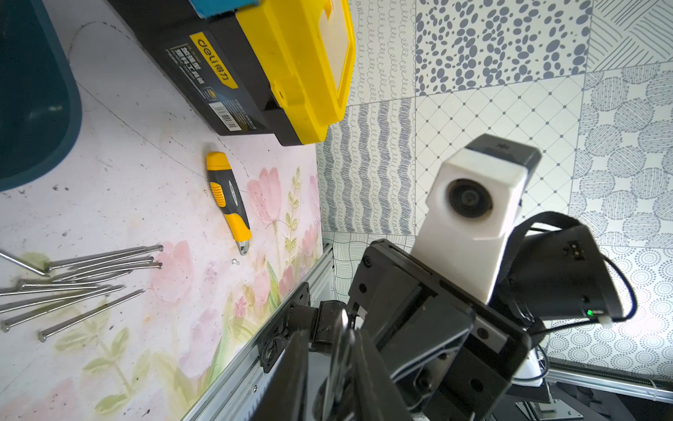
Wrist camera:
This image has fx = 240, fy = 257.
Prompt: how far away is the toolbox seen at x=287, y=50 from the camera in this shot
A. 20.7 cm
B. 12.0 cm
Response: A.

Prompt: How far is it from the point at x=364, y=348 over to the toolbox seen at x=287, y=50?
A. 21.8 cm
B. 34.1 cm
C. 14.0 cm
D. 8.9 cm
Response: A.

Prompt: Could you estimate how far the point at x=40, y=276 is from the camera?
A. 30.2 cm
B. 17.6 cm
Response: B.

